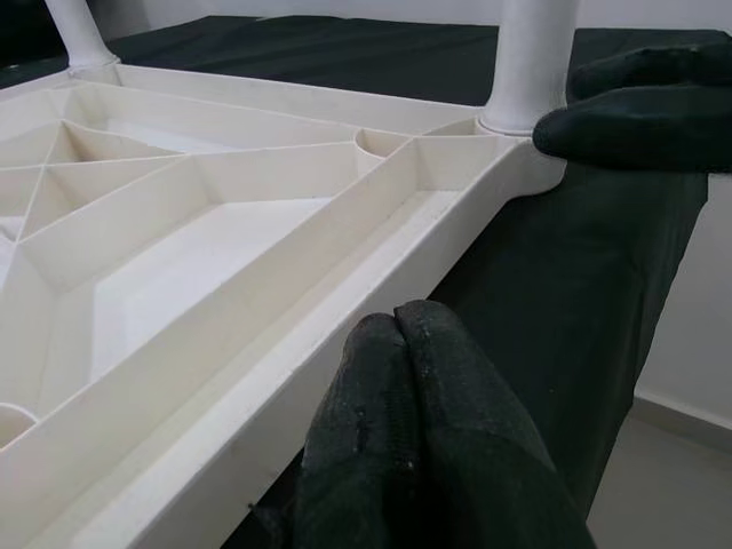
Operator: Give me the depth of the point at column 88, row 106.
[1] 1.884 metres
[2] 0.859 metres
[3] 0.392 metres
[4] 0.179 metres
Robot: [3]
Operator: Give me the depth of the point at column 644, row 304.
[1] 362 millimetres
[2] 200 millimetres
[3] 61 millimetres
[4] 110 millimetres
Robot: [2]
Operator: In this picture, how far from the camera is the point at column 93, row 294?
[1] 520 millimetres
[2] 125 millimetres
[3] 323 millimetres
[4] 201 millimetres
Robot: [4]
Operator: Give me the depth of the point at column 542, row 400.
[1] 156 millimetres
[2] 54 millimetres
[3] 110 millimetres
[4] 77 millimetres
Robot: [1]
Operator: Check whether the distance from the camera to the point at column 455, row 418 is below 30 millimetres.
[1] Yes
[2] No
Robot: [2]
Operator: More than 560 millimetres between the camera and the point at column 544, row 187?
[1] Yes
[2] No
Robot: [2]
